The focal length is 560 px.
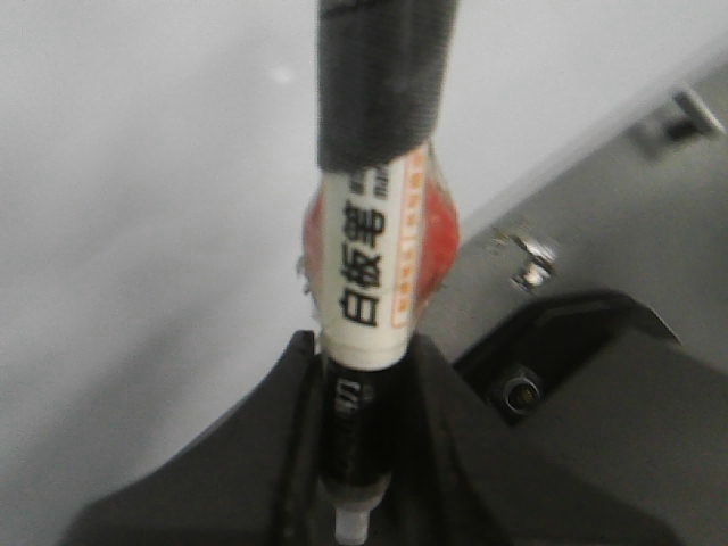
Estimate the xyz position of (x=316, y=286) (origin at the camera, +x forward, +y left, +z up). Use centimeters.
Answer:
(8.1, 0.7, -0.6)

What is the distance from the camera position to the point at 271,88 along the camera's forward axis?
204mm

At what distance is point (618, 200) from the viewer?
1.05 m

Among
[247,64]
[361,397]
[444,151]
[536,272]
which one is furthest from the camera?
[536,272]

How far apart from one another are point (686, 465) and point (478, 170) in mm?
453

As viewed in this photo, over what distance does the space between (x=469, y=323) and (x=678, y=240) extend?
16.73 inches

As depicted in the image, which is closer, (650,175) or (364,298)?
(364,298)

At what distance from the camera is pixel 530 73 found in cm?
27.6

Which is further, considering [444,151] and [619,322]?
[619,322]

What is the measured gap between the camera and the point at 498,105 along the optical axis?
28.1cm

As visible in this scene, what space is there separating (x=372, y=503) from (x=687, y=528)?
560 millimetres

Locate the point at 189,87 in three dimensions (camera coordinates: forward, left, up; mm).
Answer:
(187, 58, 54)

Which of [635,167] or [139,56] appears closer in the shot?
[139,56]

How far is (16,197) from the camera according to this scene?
18.0cm

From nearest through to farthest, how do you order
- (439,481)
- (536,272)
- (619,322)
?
(439,481) → (619,322) → (536,272)

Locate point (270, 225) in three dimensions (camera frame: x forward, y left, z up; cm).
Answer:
(25.2, 4.3, 1.0)

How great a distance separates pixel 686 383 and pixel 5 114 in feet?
2.37

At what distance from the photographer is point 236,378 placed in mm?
318

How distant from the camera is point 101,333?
0.783ft

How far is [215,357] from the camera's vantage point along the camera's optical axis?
29.4 centimetres

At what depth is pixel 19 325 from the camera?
0.21 metres

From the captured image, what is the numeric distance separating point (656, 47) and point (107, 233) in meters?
0.30

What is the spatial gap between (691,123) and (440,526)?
1.17 m
